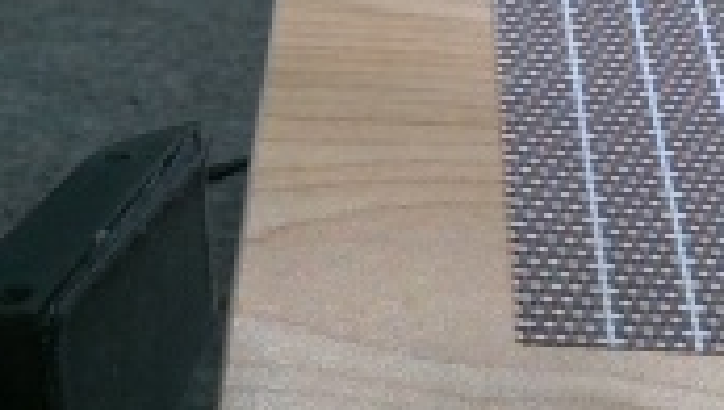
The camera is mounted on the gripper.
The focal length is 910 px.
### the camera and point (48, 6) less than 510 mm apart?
No

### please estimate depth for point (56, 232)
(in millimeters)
79 mm or so.

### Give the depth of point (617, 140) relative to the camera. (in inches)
5.5 in from the camera.

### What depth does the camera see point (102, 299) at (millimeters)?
I'd estimate 76 mm.

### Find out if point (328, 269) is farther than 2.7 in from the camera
Yes

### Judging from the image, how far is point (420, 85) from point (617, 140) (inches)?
I'd say 1.3 in.

